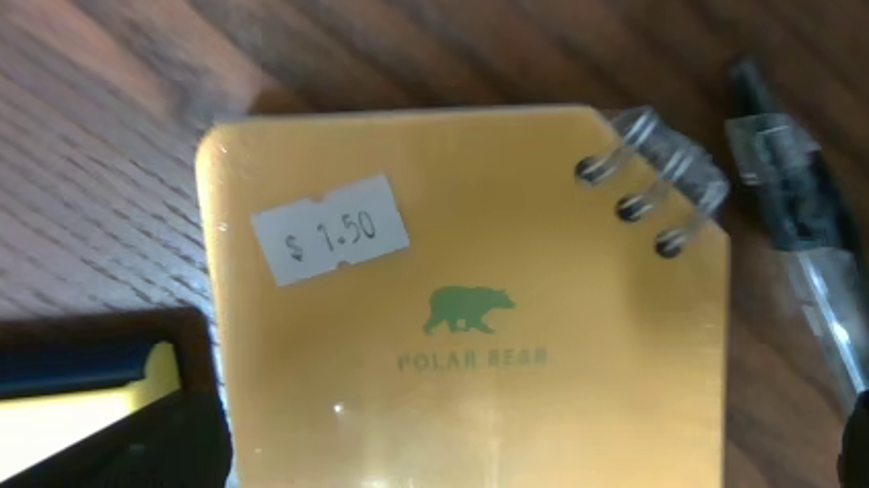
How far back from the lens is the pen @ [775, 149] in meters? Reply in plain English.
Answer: Somewhere near 0.108 m.
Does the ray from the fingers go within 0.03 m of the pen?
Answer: no
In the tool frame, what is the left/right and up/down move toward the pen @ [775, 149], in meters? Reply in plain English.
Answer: You'd move 0.041 m right and 0.030 m up.
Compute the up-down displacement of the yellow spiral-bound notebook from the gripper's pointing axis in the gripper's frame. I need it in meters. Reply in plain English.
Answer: Roughly 0.007 m up.
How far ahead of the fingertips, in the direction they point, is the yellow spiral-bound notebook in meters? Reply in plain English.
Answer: 0.014 m ahead.
